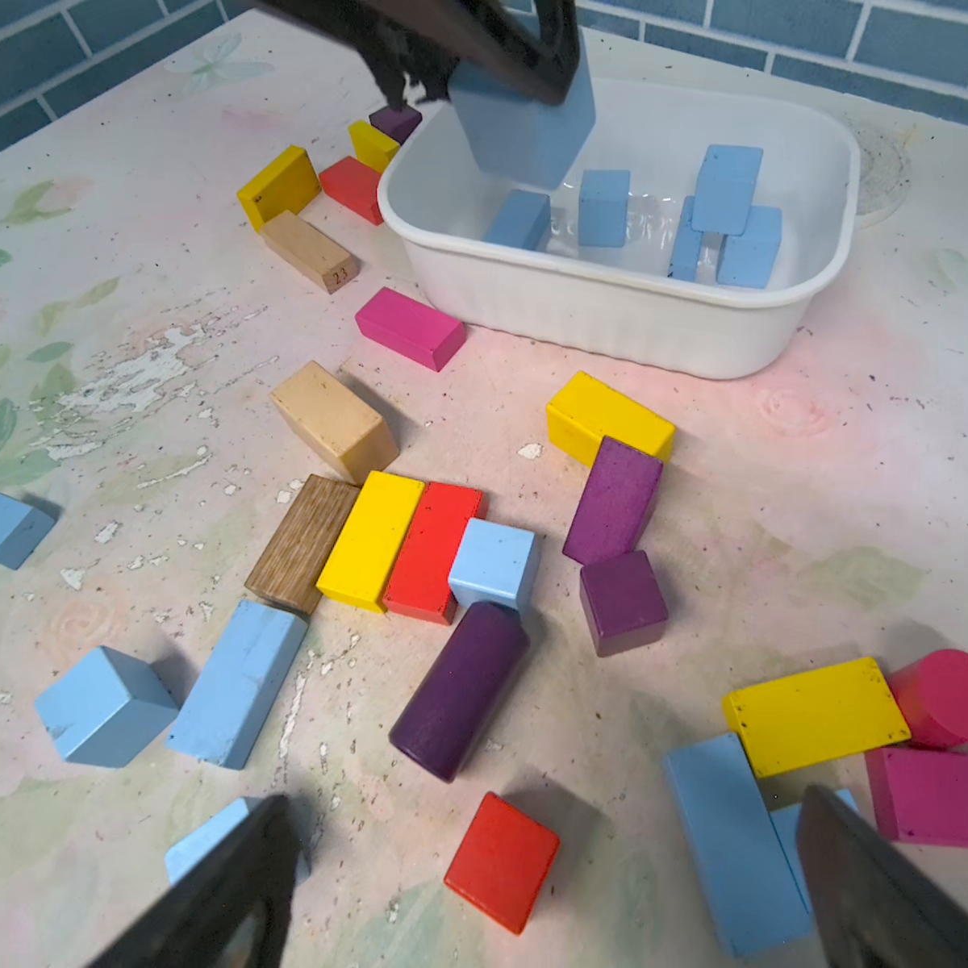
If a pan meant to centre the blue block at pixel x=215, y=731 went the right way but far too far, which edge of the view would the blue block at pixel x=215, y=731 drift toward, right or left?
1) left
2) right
2
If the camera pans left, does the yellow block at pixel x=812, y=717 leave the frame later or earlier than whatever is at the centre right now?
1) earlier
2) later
1
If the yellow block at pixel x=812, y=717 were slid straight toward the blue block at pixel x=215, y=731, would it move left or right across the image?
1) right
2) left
2
